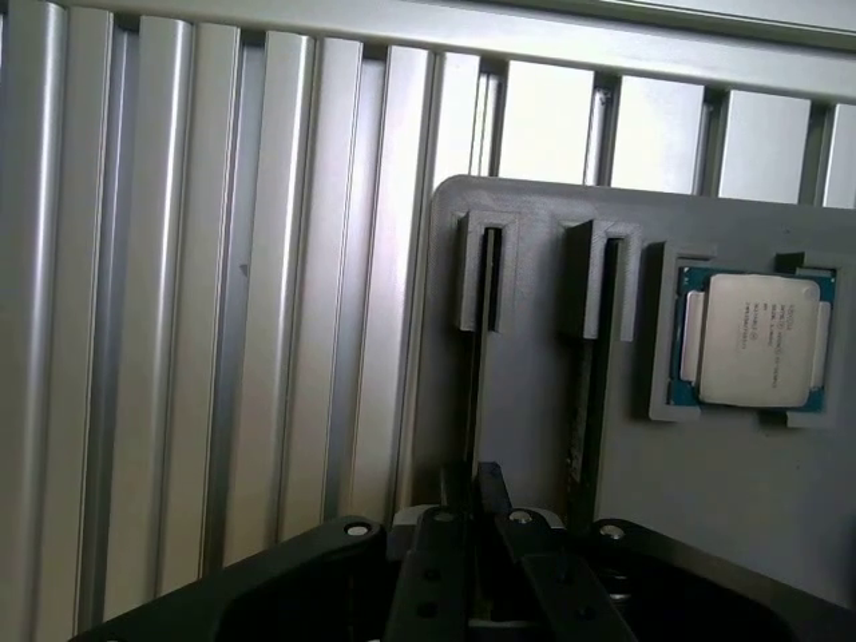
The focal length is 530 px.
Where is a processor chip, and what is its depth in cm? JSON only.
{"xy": [753, 333], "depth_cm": 16.4}
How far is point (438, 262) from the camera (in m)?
0.174
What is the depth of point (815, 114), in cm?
18.9
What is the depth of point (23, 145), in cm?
16.7
